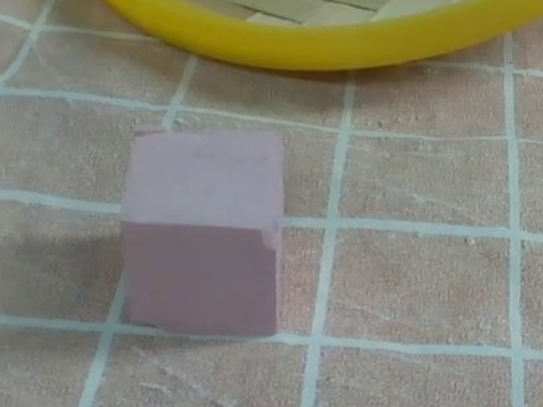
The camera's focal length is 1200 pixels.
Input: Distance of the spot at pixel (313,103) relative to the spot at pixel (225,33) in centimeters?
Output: 3.3
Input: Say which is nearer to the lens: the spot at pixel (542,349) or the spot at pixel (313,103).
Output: spot at pixel (542,349)
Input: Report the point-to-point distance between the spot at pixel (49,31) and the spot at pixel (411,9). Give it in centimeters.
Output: 11.0
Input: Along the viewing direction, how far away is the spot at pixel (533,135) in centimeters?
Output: 34.3
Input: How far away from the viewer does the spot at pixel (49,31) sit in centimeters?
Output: 37.8
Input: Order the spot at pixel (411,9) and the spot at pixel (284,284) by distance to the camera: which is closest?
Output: spot at pixel (284,284)
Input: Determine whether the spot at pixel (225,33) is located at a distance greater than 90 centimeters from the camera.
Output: nope
